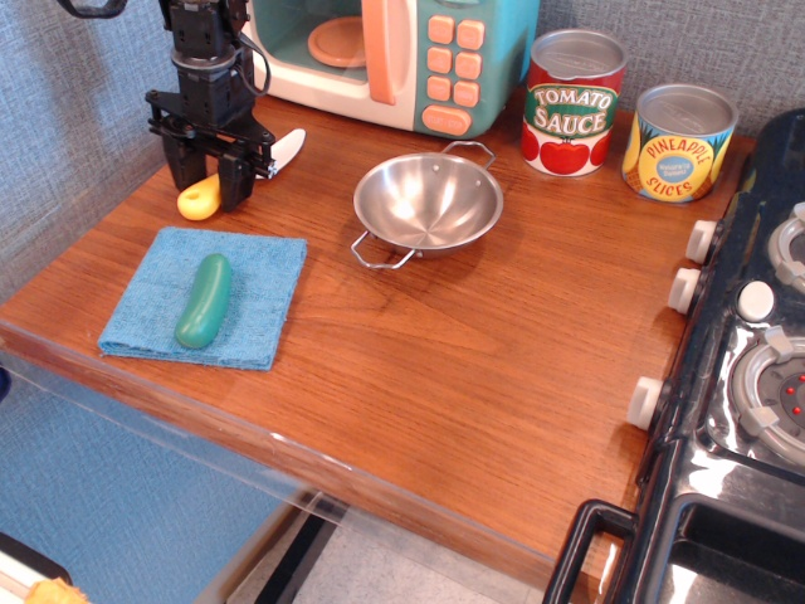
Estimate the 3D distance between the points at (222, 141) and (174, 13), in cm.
9.3
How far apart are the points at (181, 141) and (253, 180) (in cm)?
5.5
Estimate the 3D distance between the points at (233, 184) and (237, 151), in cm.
2.3
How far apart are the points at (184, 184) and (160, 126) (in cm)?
4.6
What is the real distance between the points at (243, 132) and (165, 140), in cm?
6.4
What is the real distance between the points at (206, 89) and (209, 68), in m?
0.02
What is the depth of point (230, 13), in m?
0.45
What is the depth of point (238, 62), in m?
0.49
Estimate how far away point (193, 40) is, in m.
0.46
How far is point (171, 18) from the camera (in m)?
0.46
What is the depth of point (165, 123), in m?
0.52
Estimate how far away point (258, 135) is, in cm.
49.9
